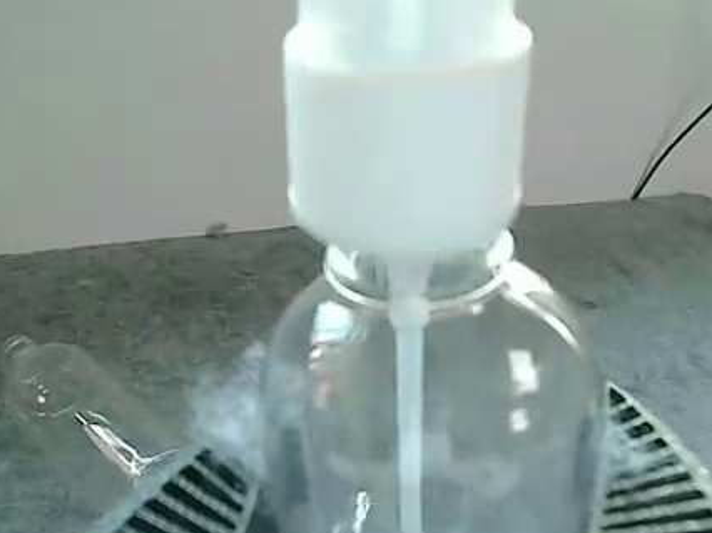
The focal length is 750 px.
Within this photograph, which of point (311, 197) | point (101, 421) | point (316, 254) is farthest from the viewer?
point (316, 254)

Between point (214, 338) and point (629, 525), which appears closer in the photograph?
point (629, 525)

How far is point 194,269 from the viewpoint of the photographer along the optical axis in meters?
0.449

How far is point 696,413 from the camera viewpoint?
42.1 centimetres

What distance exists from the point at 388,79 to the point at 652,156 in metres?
0.672

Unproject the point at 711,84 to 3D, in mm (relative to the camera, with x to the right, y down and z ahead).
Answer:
(313, -160, 681)

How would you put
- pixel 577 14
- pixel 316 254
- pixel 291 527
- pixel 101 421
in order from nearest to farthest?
pixel 291 527 → pixel 101 421 → pixel 316 254 → pixel 577 14

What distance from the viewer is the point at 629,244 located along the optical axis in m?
0.581

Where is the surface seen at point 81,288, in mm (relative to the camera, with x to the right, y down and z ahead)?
(-153, 12, 416)

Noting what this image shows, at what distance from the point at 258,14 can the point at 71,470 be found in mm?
268

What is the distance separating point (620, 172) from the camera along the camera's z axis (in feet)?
2.241

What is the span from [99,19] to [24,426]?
210 millimetres

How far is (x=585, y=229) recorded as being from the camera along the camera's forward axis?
58.7cm

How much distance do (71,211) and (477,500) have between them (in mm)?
396

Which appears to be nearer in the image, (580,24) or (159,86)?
(159,86)

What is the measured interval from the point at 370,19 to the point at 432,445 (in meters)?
0.053

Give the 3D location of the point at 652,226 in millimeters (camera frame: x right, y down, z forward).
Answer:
(238, -32, 614)

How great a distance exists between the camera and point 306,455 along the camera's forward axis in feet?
0.342

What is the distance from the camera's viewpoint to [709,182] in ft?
2.468

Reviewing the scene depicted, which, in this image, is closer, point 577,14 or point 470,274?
point 470,274

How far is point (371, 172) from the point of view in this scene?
0.081m

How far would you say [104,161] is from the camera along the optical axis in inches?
17.19

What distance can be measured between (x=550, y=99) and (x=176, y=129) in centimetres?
29.7
